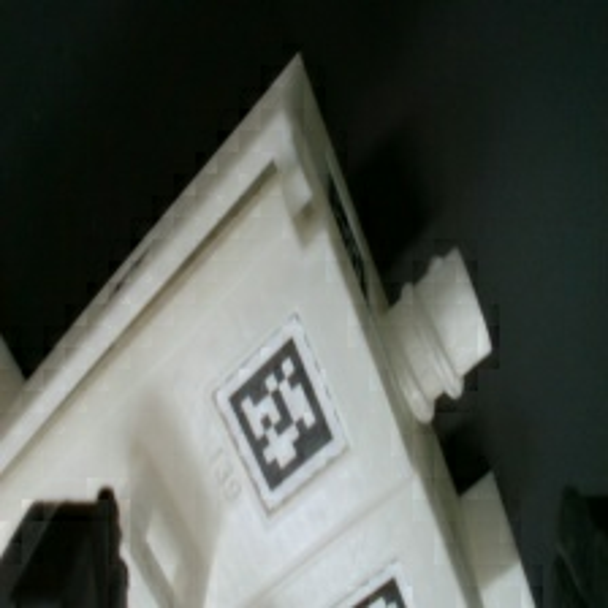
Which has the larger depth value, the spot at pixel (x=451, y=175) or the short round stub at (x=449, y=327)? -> The spot at pixel (x=451, y=175)
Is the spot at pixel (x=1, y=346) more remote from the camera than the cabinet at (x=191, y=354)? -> Yes
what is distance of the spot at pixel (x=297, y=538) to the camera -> Approximately 11.9 centimeters
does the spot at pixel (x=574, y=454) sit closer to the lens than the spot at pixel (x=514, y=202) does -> No
